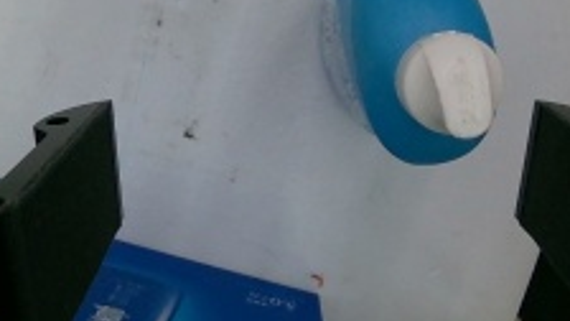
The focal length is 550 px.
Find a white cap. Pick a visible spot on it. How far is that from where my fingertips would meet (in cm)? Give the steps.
Where the fingertips would meet: at (319, 159), depth ≈ 11.4 cm
White cap: at (449, 64), depth ≈ 17.2 cm
Forward = object depth - fingertip depth = 17.2 - 11.4 = 5.8 cm
Right of the fingertips ≈ 4.5 cm
Down from the fingertips ≈ -2.5 cm
Total distance = √(forward² + right² + down²) = √(5.8² + 4.5² + (-2.5)²) = 7.8 cm
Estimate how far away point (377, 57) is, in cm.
20.0
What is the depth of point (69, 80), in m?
0.367
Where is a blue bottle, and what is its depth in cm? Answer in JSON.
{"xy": [413, 64], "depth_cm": 17.8}
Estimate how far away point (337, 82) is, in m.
0.360
